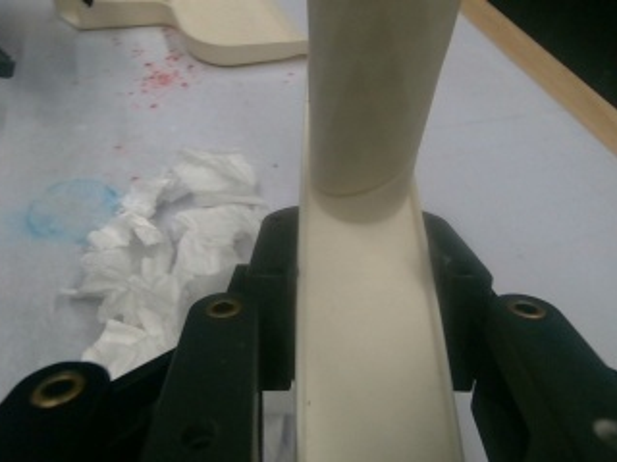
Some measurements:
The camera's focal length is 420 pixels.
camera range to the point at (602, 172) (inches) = 12
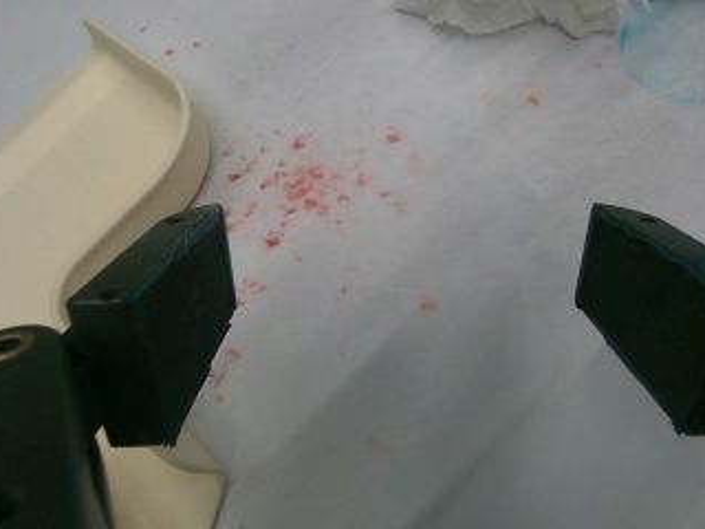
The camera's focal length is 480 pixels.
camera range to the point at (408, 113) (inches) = 6
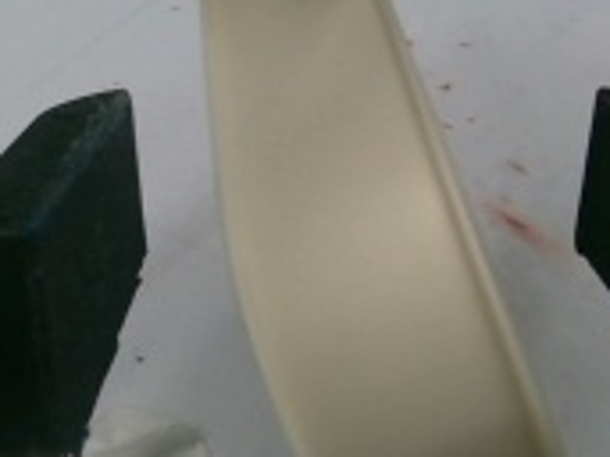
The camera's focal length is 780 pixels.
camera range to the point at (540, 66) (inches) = 14
